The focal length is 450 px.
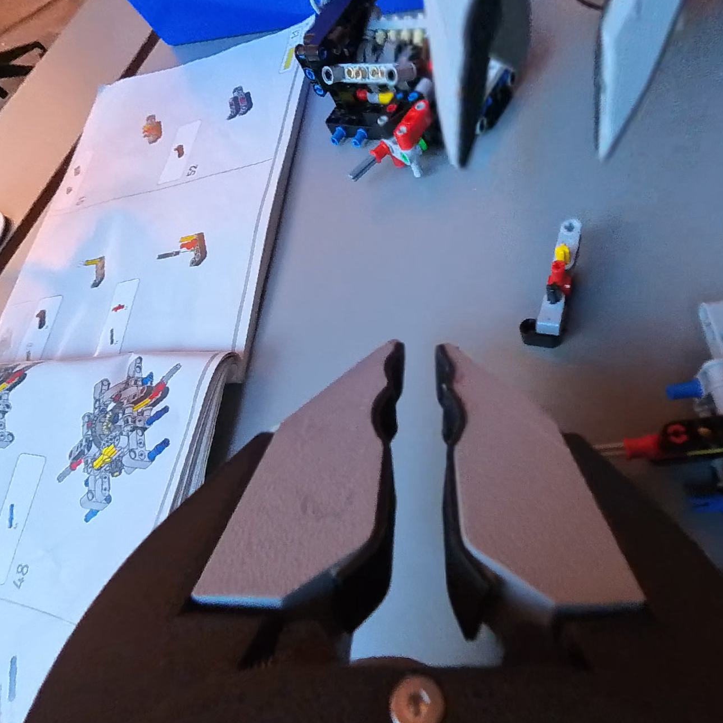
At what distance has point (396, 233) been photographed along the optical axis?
0.221m

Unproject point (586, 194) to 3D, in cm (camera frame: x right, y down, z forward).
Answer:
(9.7, -7.0, 18.6)

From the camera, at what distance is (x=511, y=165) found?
0.210m

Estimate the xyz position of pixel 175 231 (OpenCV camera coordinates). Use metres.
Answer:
(-0.104, -0.074, 0.287)

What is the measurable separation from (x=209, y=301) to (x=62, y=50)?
17.19 inches

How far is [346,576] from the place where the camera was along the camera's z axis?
6.7cm

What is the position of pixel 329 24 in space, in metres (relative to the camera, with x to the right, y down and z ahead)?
(-0.012, -0.160, 0.233)

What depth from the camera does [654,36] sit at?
105mm

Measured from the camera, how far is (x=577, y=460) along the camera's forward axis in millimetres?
82

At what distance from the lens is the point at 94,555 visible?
0.197 m

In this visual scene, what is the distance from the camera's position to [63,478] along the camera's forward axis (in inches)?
8.62

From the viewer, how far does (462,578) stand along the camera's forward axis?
7.1 cm

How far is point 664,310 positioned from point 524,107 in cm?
13.1

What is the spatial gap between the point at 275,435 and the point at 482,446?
4.3cm

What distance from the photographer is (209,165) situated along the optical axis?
1.004 ft
